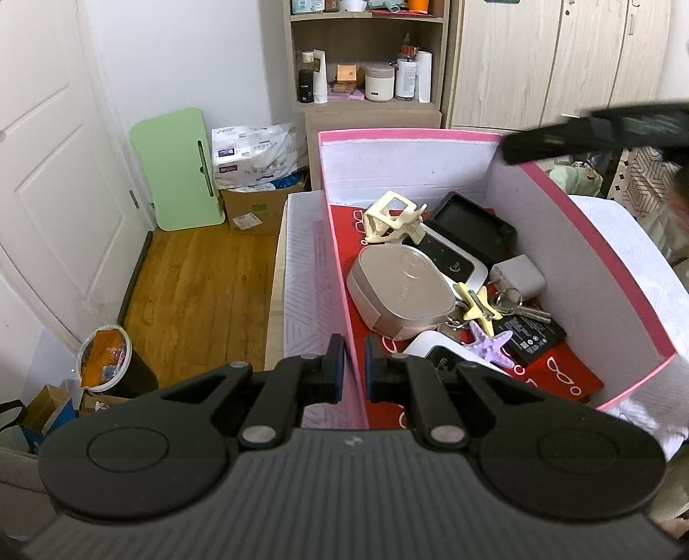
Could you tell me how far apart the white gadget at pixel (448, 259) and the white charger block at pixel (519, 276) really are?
Somewhere around 2.8 inches.

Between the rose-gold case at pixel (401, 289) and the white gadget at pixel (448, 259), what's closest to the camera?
The closer one is the rose-gold case.

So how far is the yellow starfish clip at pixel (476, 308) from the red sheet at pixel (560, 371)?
approx 3.7 inches

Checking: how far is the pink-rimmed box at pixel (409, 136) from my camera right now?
I'd estimate 12.2 inches.

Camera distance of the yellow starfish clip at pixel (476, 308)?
I'd estimate 9.9 inches.

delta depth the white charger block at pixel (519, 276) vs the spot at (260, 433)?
Around 8.5 inches deeper.

